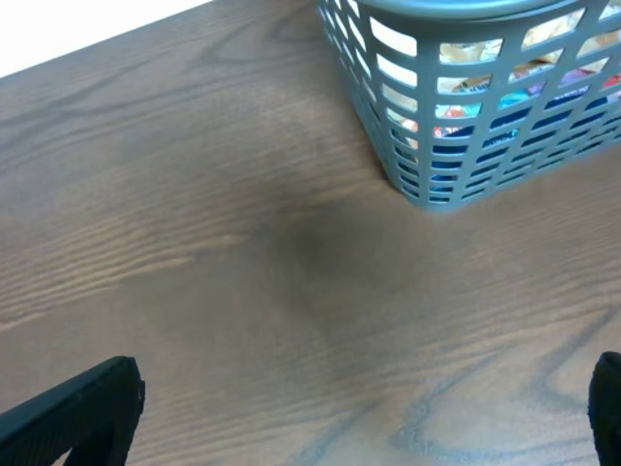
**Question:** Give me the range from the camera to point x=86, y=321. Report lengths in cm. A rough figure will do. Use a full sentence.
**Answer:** Point x=86, y=321 has a depth from the camera of 42 centimeters.

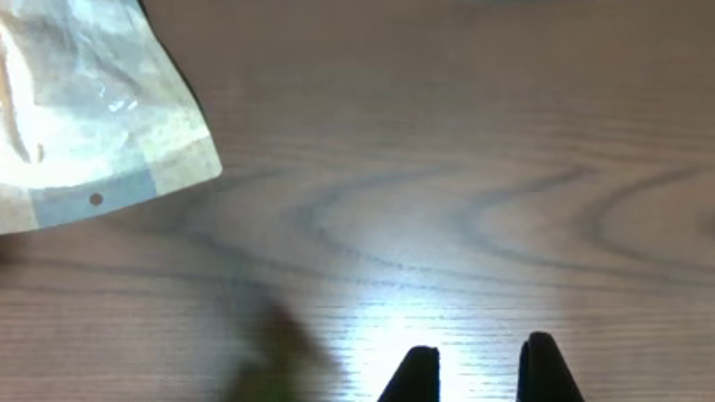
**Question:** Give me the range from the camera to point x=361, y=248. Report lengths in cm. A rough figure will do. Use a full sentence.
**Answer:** Point x=361, y=248 has a depth from the camera of 42 centimeters.

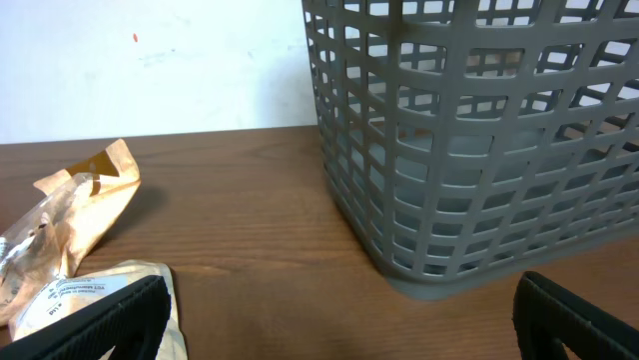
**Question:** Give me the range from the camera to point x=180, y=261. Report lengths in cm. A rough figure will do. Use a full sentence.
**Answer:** Point x=180, y=261 has a depth from the camera of 33 centimeters.

